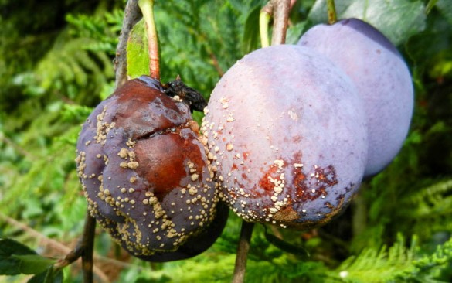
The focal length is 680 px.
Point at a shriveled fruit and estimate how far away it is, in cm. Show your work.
Location: (149, 173)
Edge pixels: (117, 90), (181, 258)
Size in the image = √((181 - 117)² + (258 - 90)²) = 180 px
Actual size ≈ 4.6 cm
Depth = focal length × actual size / size in the image = 680 × 4.6 / 180 = 17.4 cm
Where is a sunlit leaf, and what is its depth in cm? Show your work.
Location: (137, 52)
Edge pixels: (137, 76), (138, 22)
Size in the image = √((138 - 137)² + (76 - 22)²) = 54 px
Actual size ≈ 1.5 cm
Depth = focal length × actual size / size in the image = 680 × 1.5 / 54 = 18.9 cm
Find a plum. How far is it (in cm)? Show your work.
Location: (286, 138)
Edge pixels: (272, 46), (301, 229)
Size in the image = √((301 - 272)² + (229 - 46)²) = 185 px
Actual size ≈ 4.6 cm
Depth = focal length × actual size / size in the image = 680 × 4.6 / 185 = 16.9 cm
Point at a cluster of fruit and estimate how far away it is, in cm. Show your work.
Location: (248, 141)
Edge pixels: (88, 202), (410, 83)
Size in the image = √((410 - 88)² + (202 - 83)²) = 343 px
Actual size ≈ 8.7 cm
Depth = focal length × actual size / size in the image = 680 × 8.7 / 343 = 17.2 cm
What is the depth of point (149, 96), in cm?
17.5
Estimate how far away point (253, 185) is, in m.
0.17
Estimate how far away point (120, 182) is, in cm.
17.0
